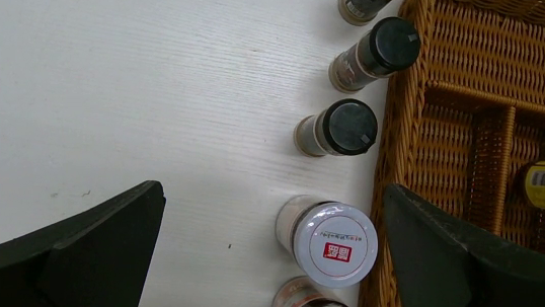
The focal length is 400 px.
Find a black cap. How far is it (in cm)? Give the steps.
Location: (349, 127)
Opposite edges: (349, 99), (349, 155)
Size in the image = 155 − 99 = 56 px
Actual size ≈ 3.9 cm
Depth = focal length × actual size / size in the image = 400 × 3.9 / 56 = 27.9 cm
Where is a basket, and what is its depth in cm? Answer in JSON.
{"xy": [508, 87], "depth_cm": 42.3}
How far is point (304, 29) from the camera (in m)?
0.388
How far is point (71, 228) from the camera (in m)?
0.097
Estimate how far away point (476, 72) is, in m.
0.418
